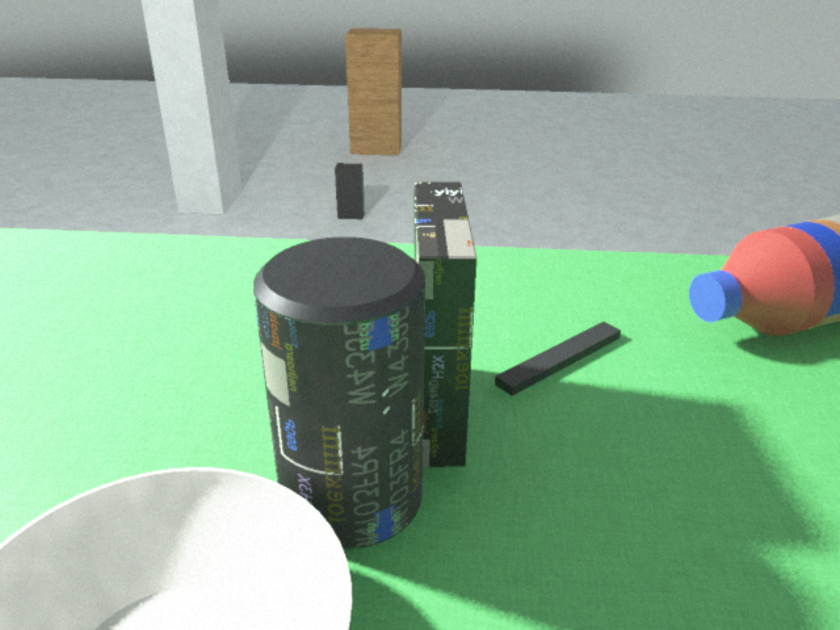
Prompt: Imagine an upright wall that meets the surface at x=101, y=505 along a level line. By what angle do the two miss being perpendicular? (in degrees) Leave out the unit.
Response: 61

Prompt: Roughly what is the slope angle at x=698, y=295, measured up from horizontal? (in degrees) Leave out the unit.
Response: 90

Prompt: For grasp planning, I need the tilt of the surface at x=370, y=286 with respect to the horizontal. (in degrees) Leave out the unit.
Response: 0

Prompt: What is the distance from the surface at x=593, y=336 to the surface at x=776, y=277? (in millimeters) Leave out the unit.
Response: 111

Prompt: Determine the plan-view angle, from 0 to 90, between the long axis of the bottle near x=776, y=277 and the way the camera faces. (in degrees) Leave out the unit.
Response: 67

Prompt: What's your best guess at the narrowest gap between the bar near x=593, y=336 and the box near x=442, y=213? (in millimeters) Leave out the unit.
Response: 22

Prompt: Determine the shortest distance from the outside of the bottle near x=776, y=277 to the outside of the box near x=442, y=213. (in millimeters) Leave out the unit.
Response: 153

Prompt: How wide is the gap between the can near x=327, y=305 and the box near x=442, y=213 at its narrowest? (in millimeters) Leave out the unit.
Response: 4

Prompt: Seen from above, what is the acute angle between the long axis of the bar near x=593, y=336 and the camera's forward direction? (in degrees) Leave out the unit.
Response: 51

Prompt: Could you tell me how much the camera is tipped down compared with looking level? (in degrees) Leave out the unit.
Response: 31

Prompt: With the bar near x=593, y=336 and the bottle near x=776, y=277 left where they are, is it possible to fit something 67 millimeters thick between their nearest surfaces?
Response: No.

